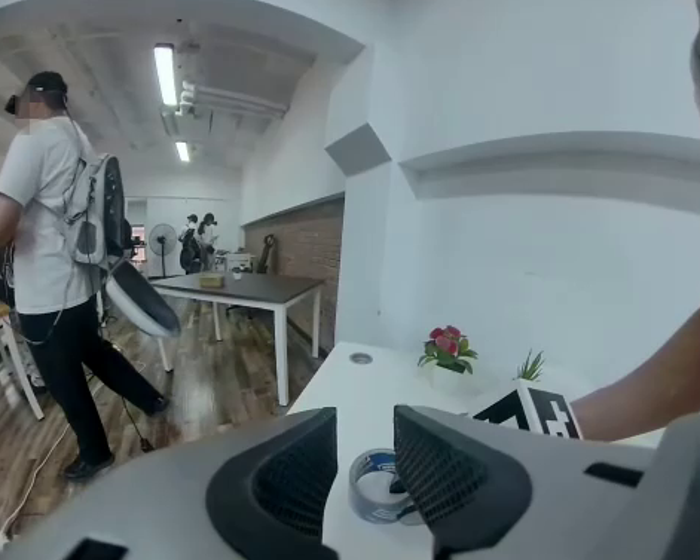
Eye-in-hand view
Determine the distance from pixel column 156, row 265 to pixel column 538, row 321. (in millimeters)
It comes to 6640 millimeters.
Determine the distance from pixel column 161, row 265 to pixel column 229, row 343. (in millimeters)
It comes to 4198 millimeters.
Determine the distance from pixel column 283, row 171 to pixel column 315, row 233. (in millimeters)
It comes to 1121 millimeters.
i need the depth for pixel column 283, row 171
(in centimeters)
About 258.7 centimeters.
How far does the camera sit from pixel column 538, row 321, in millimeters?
Maybe 644 millimeters.
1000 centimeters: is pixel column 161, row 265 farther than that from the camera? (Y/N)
N
